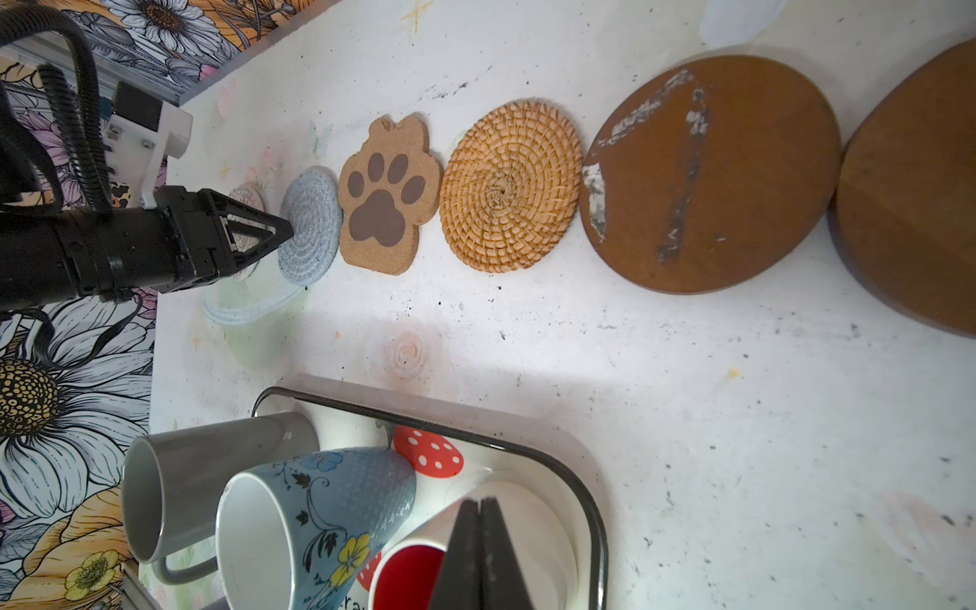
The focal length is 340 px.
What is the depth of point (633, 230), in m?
0.182
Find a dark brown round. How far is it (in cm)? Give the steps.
Position in the image: (713, 161)
Endpoints: (646, 84), (773, 263)
Apparent span = √((773 − 646)² + (263 − 84)²) = 219 px
True span ≈ 10.7 cm
Depth = focal length × true span / apparent span = 340 × 10.7 / 219 = 16.6 cm
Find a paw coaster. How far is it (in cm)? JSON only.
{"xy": [391, 174], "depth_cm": 28.2}
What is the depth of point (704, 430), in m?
0.172
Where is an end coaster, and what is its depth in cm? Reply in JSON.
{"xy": [310, 206], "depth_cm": 34.0}
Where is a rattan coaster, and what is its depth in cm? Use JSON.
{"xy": [510, 187], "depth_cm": 22.9}
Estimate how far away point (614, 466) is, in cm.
19.3
